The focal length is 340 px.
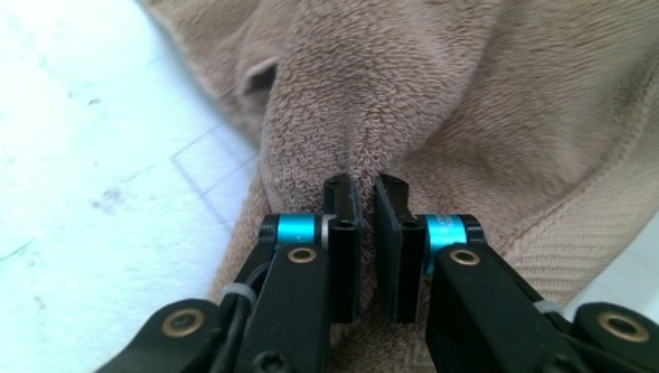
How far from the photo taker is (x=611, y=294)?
0.103m

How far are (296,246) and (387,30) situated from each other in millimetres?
71

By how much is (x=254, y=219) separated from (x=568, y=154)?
109mm

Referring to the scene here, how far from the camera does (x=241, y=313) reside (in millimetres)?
62

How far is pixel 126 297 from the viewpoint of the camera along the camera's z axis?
0.115 meters

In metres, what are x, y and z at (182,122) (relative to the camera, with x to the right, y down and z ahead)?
(-0.065, -0.029, 0.149)

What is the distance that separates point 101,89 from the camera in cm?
16.0

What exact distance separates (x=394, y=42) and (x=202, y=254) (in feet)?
0.315

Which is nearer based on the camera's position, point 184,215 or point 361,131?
point 361,131

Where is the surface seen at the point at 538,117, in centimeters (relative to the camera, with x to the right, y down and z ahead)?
(7.2, -2.4, 11.6)

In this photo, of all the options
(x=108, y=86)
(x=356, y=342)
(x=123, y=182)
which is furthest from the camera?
(x=108, y=86)

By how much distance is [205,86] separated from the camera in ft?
0.500

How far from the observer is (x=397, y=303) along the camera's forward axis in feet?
0.267

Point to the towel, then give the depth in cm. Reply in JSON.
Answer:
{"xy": [434, 94], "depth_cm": 10.3}

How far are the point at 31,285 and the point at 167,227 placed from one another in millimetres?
49

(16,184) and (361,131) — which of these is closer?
(361,131)

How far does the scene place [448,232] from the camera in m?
0.079

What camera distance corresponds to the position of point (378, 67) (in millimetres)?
100
